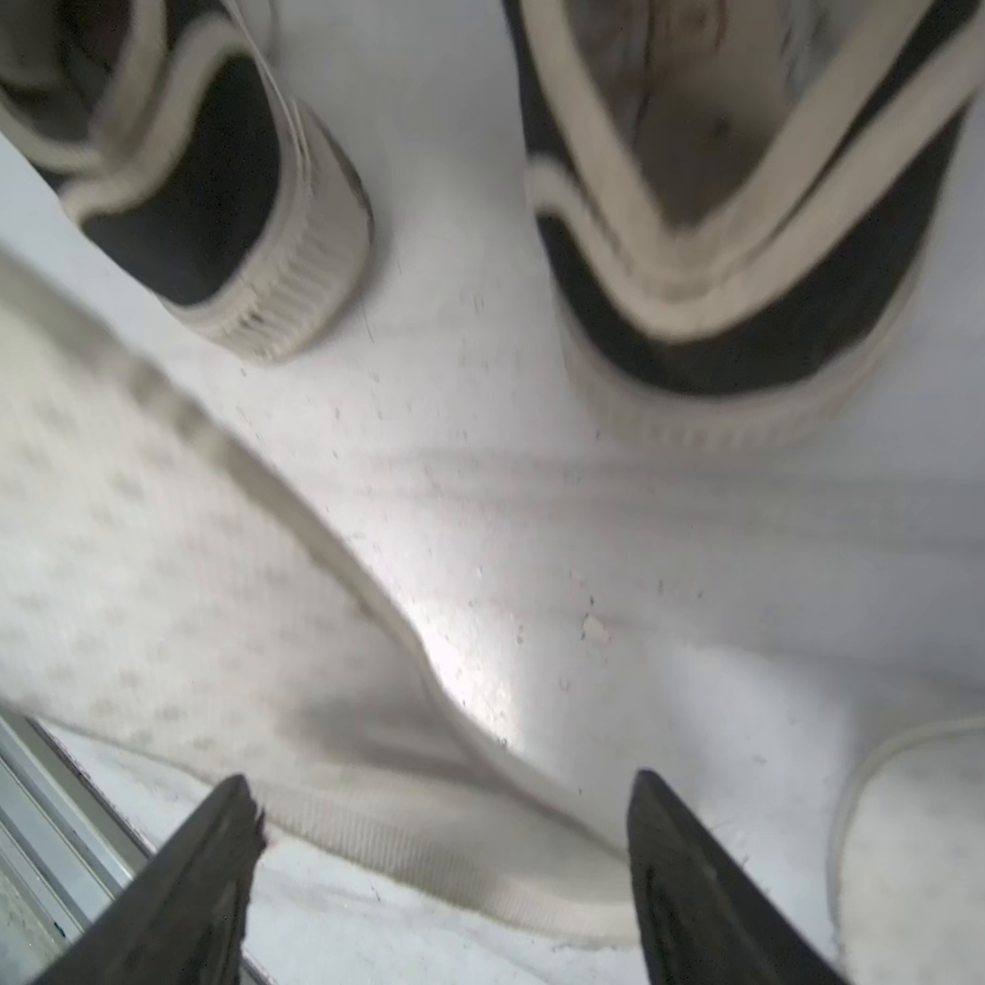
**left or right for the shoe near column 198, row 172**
left

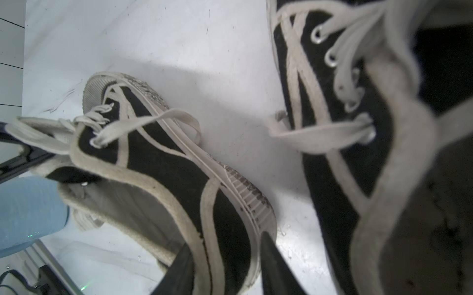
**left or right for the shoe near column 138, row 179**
left

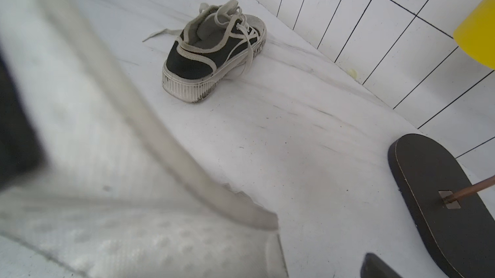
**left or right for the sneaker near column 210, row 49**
left

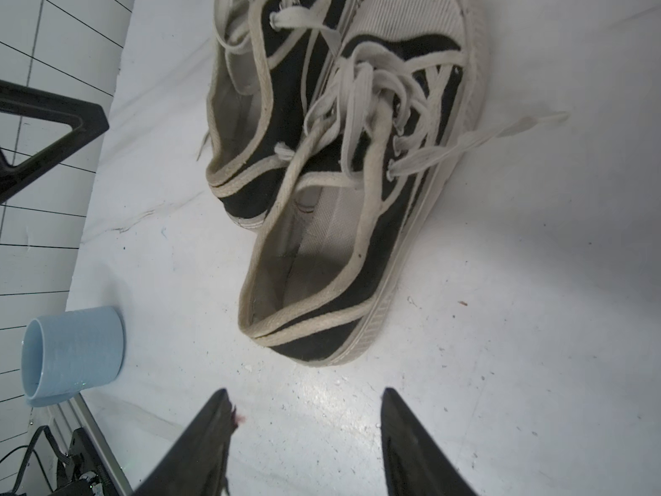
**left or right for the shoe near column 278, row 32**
left

